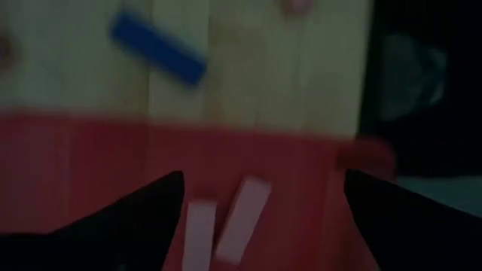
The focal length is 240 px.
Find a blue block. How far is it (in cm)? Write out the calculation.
Location: (149, 42)
Opposite edges: (114, 22), (202, 74)
Span in the image = sqrt((202 - 114)^2 + (74 - 22)^2) = 102 px
Real span: about 7.9 cm
Depth = focal length * real span / span in the image = 240 * 7.9 / 102 = 18.6 cm
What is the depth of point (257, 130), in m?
0.235
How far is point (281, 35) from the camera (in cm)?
22.8
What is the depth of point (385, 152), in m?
0.262
